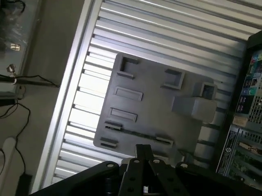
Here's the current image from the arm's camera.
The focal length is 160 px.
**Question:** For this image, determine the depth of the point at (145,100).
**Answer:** 13.5 in

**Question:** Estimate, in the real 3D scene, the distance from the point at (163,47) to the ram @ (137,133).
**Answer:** 7.7 in

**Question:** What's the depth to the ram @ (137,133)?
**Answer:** 13.6 in

